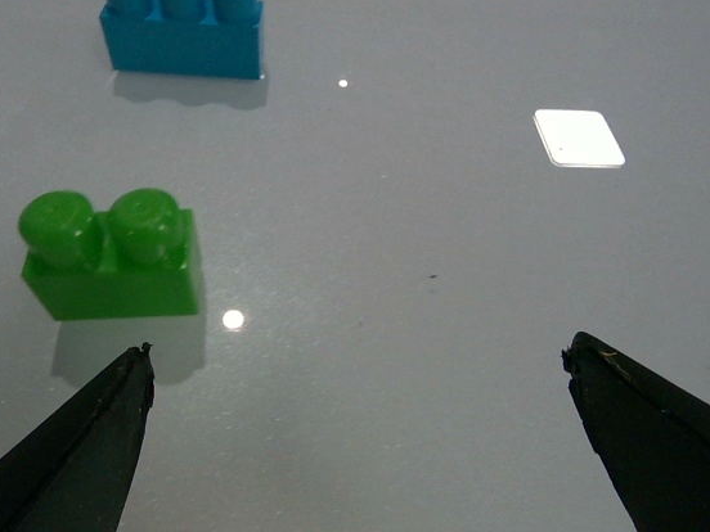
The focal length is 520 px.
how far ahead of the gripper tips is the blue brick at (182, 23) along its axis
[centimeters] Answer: 25.0
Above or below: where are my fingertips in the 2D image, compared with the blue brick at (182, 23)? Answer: Below.
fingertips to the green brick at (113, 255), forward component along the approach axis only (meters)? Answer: 0.090
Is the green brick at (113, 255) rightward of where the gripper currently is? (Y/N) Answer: N.
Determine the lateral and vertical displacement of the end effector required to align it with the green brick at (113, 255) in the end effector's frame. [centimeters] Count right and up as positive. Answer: [-8.1, -3.8]
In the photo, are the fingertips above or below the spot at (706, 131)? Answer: Below.
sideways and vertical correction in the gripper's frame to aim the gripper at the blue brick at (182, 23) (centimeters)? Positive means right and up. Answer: [-7.9, 2.4]
